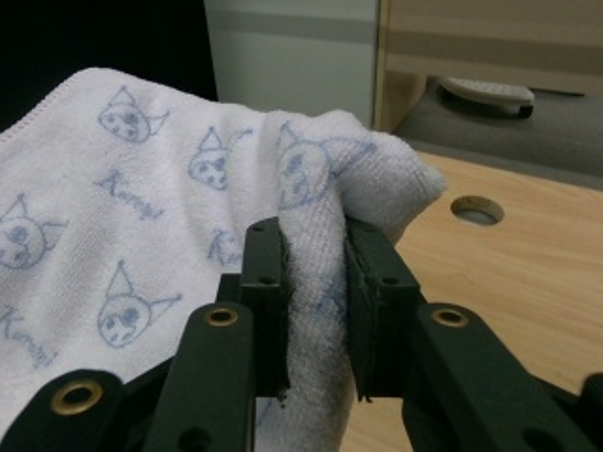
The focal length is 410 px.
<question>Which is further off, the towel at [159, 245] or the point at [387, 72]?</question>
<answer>The point at [387, 72]</answer>
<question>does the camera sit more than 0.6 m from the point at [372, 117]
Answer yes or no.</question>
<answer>Yes</answer>
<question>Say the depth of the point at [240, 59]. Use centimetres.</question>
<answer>About 162.2 cm</answer>
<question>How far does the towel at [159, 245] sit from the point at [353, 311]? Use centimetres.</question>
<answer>About 6.3 cm</answer>
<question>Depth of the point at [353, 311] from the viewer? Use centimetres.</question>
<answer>About 8.4 cm</answer>
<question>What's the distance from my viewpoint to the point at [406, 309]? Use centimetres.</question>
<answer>About 7.4 cm</answer>
